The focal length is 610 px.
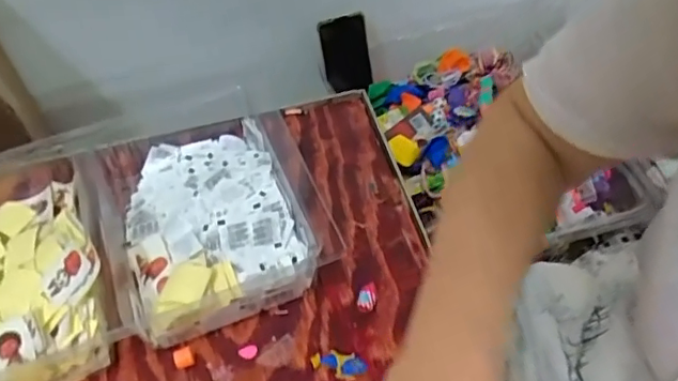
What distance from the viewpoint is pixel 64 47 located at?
0.772m

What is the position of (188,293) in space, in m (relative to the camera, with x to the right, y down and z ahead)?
(-0.110, 0.075, 0.446)

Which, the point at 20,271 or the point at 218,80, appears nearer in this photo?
the point at 20,271

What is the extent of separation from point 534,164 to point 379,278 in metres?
0.145

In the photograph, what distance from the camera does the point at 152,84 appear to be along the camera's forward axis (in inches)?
36.79

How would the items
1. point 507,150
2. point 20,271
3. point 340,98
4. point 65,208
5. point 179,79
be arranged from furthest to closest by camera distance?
1. point 179,79
2. point 340,98
3. point 65,208
4. point 20,271
5. point 507,150

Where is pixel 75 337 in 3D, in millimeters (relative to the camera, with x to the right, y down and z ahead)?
(-179, 100, 414)

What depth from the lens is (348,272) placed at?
47.0cm

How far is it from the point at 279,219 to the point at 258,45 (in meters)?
0.491

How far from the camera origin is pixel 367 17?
88.6 cm

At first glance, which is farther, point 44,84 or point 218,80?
point 218,80

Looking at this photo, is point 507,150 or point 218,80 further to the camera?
point 218,80

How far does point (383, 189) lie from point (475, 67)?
49.3 centimetres

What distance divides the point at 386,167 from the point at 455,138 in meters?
0.290

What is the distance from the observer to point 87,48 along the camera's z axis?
0.779 meters

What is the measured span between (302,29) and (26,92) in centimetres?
40.5

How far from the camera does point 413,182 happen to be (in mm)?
771

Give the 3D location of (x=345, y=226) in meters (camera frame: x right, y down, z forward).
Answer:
(0.006, 0.029, 0.493)

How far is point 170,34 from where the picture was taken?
80.0 cm

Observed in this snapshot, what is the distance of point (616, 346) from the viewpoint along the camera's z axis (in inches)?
15.91

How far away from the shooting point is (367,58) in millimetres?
1008

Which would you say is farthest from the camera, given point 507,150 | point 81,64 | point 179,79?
point 179,79

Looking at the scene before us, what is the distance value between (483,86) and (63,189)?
59.9cm
